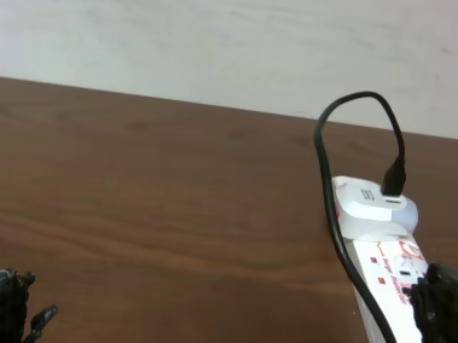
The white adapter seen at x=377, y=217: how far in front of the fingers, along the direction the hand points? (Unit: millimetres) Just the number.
212
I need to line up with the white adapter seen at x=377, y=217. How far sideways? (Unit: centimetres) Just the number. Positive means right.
14
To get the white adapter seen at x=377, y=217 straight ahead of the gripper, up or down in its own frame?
down
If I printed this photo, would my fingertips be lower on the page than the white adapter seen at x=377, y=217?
yes
